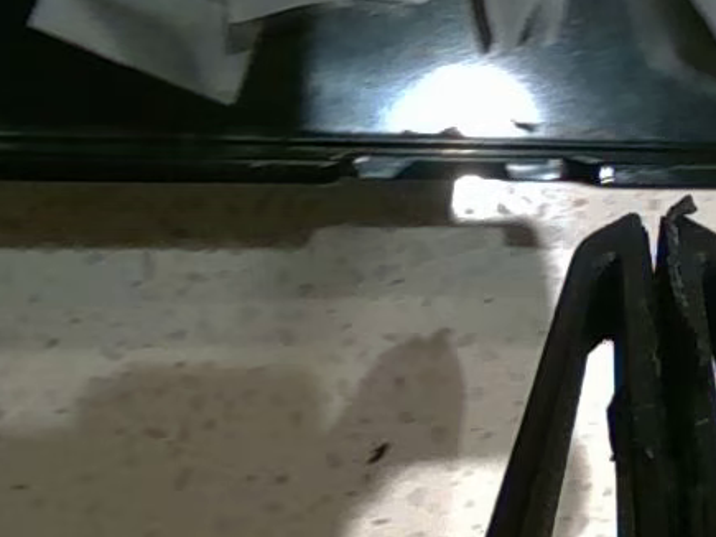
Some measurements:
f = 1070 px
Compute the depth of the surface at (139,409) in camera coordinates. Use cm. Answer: about 24.3 centimeters
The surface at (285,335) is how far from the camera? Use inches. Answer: about 9.6 inches
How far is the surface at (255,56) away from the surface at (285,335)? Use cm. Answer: about 6.1 centimeters
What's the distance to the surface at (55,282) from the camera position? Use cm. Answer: about 24.0 centimeters
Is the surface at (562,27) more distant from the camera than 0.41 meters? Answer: no
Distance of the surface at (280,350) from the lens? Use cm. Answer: about 24.3 centimeters
